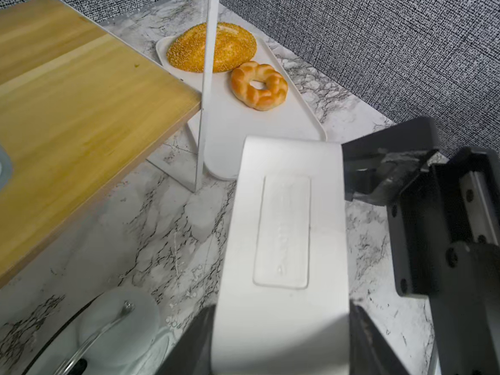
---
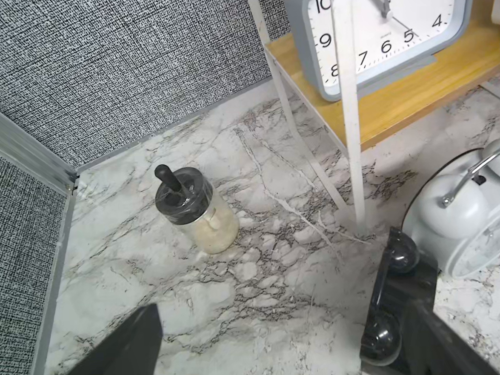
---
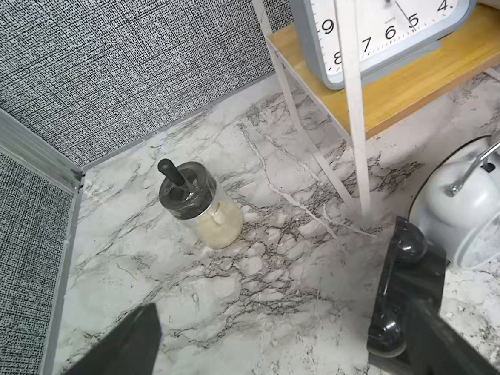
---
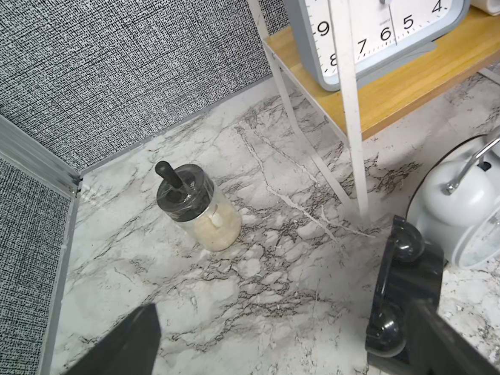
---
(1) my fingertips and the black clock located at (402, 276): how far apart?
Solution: Approx. 15.0 centimeters
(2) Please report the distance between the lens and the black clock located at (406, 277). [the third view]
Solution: Approx. 20.8 centimeters
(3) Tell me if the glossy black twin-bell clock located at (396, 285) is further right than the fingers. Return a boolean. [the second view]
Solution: True
